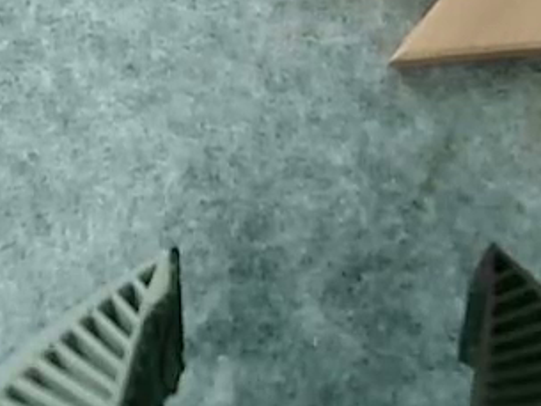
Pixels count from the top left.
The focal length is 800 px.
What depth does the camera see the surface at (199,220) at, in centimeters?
It's 13.8 centimeters away.

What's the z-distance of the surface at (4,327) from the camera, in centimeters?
It's about 13.3 centimeters away.

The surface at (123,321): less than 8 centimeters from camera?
No.

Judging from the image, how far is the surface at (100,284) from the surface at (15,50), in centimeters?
Roughly 4.5 centimeters.

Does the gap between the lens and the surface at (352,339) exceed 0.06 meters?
Yes.

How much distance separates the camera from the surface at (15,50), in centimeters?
14.4 centimeters, roughly.

